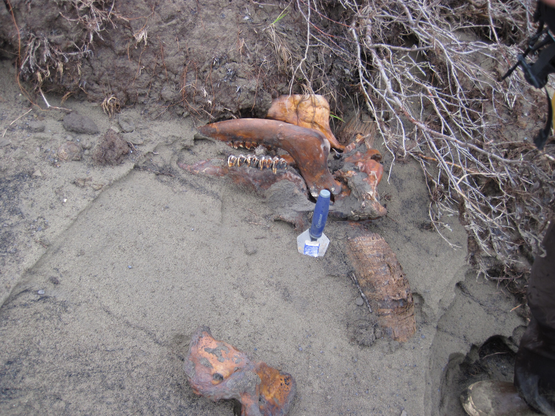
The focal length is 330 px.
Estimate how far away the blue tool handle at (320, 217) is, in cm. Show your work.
Opposite edges: (326, 189), (314, 239)
Real size: about 31.5 cm
Size in the image = sqrt((326 - 314)^2 + (239 - 189)^2) = 51 px
Depth = focal length * real size / size in the image = 330 * 31.5 / 51 = 203.8 cm
